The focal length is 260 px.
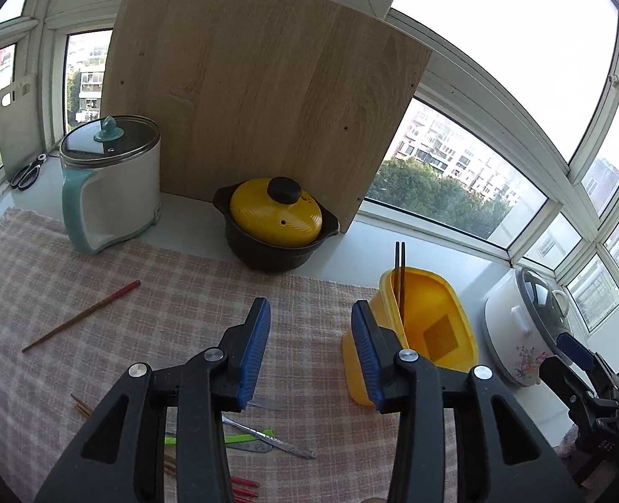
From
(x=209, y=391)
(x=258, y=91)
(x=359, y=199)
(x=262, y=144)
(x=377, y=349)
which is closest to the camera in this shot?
(x=209, y=391)

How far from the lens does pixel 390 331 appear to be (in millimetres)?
94

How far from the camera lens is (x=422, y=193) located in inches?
24.84

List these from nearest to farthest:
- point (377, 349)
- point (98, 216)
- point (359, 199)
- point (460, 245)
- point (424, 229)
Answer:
point (377, 349), point (98, 216), point (359, 199), point (424, 229), point (460, 245)

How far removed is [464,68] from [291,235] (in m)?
0.500

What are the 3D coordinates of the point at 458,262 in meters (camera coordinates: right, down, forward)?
(0.425, 0.034, 0.651)

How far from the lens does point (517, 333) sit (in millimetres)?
355

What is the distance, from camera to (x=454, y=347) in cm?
26.5

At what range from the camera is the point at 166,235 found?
375mm

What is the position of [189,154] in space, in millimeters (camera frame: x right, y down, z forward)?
(-213, -169, 399)

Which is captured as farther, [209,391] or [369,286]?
[369,286]

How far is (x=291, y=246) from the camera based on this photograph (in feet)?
1.163

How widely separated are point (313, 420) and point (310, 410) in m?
0.013

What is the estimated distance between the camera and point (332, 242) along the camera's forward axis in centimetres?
51.0

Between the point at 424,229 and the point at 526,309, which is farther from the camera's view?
the point at 424,229

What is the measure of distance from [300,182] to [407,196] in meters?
0.326

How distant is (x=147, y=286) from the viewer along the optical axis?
30.1cm

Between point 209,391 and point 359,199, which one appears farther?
point 359,199

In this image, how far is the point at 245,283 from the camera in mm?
368

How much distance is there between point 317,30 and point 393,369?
0.426 meters

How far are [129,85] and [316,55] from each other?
1.053 ft

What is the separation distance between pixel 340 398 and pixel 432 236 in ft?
1.808

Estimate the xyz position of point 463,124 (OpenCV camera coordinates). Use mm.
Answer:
(349, -284, 456)
